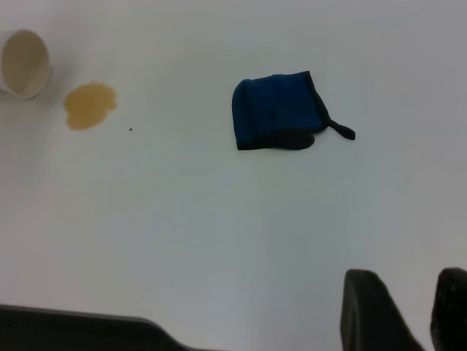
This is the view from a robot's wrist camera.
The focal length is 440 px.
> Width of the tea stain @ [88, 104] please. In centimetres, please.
Roughly 6.9 centimetres.
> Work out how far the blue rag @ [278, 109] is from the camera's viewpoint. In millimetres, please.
Its depth is about 600 millimetres.
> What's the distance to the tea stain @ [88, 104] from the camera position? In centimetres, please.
It's about 62.1 centimetres away.
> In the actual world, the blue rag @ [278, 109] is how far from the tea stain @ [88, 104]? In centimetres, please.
Close to 26.3 centimetres.
